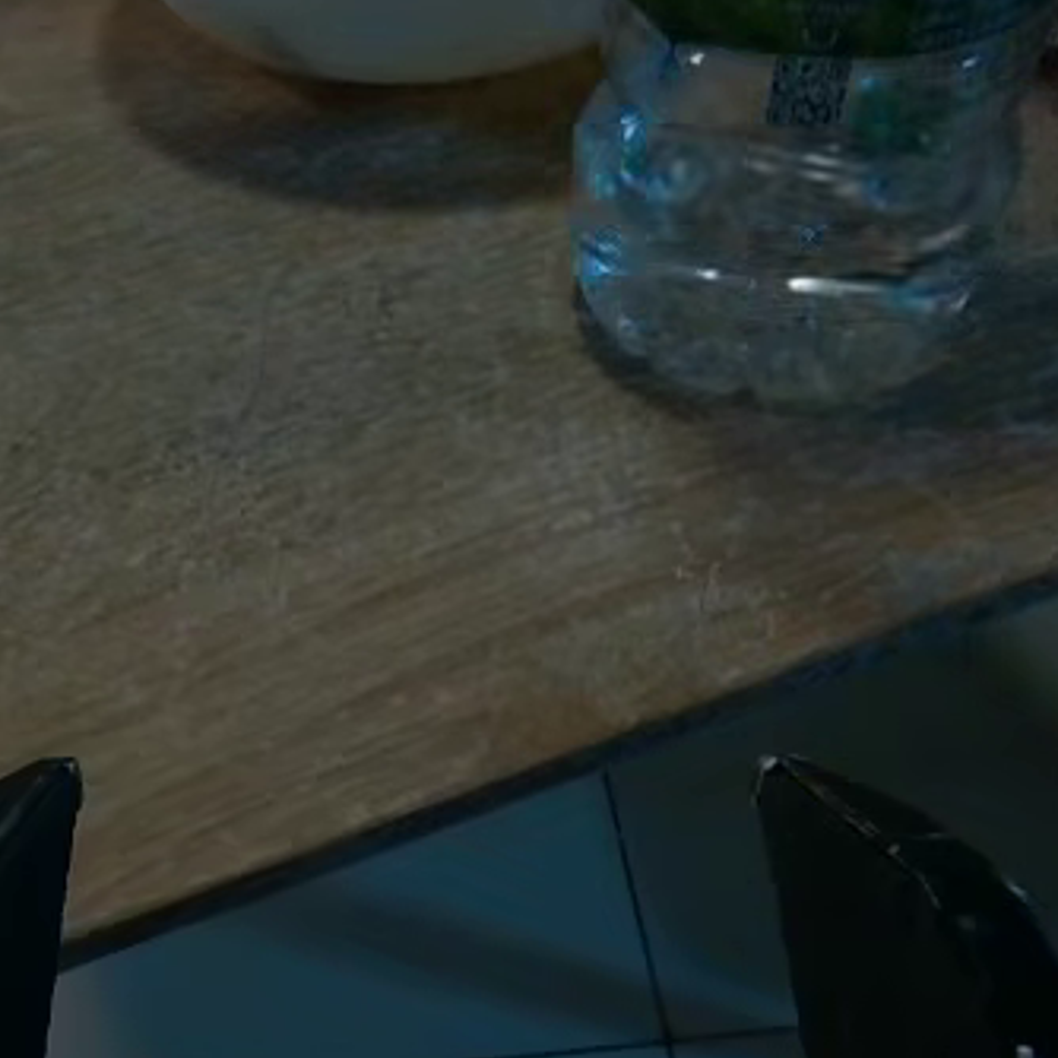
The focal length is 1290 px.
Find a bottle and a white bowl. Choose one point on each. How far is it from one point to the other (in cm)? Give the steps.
Bottle: at (796, 140), depth ≈ 15.3 cm
White bowl: at (375, 1), depth ≈ 20.6 cm
Offset across the image ≈ 6.7 cm
Depth offset = 20.6 − 15.3 = 5.3 cm
Total distance = √(offset across the image² + depth offset²) = √(6.7² + 5.3²) = 8.5 cm
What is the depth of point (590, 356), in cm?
19.1
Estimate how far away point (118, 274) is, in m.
0.212
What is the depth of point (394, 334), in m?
0.197
